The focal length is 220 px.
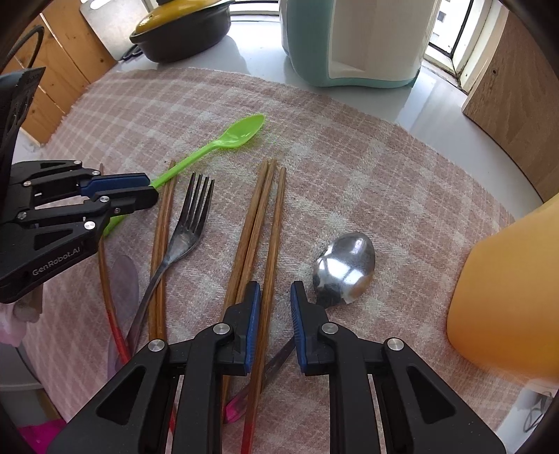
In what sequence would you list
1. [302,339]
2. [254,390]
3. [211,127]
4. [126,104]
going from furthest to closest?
[126,104] > [211,127] > [254,390] > [302,339]

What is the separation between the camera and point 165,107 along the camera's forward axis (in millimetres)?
184

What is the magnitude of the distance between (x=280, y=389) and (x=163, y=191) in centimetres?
16.6

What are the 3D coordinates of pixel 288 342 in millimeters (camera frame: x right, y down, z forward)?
(8, 66, 117)

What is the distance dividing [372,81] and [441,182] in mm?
116

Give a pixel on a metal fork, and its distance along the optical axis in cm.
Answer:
(181,238), 13.9 cm

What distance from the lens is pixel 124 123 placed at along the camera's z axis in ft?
0.616

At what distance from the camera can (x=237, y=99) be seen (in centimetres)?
17.4

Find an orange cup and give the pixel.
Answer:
(506, 300)

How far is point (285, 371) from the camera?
113 millimetres

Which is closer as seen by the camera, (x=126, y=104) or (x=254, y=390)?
(x=254, y=390)

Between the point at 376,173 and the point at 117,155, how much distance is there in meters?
0.248

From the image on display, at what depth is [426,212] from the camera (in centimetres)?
13.1

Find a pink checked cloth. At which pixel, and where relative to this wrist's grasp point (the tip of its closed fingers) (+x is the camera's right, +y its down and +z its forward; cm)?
(384, 182), offset (7.8, -7.3, 1.0)

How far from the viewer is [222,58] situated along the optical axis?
8.20 inches

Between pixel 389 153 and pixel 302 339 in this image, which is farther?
pixel 389 153

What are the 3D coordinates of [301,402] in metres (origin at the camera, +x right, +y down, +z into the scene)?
(0.017, 0.109, 0.105)

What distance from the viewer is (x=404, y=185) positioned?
0.138 meters

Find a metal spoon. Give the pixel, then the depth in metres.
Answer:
(344,269), 0.120 metres

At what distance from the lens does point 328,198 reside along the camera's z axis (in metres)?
0.140
